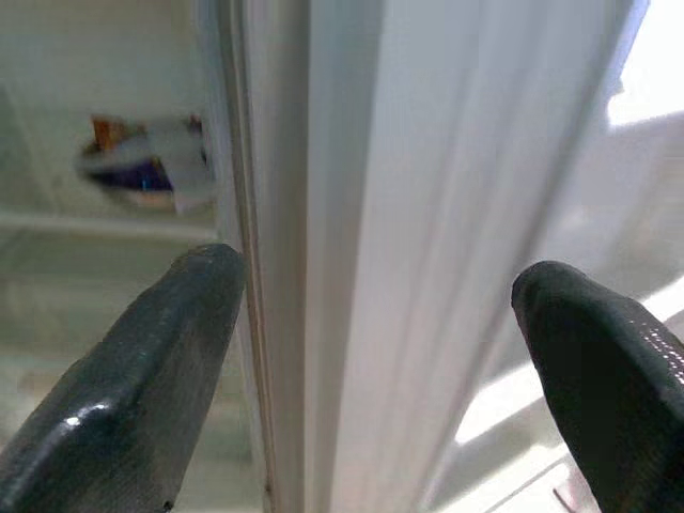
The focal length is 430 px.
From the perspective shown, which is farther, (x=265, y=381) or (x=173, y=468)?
(x=265, y=381)

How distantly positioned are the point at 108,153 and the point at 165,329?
35.9 cm

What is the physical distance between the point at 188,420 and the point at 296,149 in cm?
10.8

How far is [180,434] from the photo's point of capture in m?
0.067

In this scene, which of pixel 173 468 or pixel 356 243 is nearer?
pixel 173 468

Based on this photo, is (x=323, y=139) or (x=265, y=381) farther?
(x=265, y=381)

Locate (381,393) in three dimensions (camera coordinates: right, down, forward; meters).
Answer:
(0.022, 0.083, 0.245)

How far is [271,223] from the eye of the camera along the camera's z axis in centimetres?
18.0

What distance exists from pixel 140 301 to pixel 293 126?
0.097m

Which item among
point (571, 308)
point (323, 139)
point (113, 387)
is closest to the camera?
point (113, 387)

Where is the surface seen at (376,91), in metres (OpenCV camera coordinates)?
(0.011, -0.052, 0.141)

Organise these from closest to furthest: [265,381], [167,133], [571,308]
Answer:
[571,308], [265,381], [167,133]

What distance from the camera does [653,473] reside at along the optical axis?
0.060 metres

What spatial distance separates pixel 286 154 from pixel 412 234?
58mm

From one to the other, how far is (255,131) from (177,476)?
0.386 feet

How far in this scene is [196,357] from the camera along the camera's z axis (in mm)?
72

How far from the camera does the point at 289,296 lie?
20.6 cm

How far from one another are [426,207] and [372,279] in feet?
0.146

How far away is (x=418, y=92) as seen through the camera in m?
0.136

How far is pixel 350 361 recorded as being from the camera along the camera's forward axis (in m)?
0.231

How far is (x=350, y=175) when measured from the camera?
0.163 metres

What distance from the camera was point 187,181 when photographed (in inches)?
13.43

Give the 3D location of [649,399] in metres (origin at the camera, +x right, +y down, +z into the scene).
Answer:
(0.043, 0.021, 0.060)
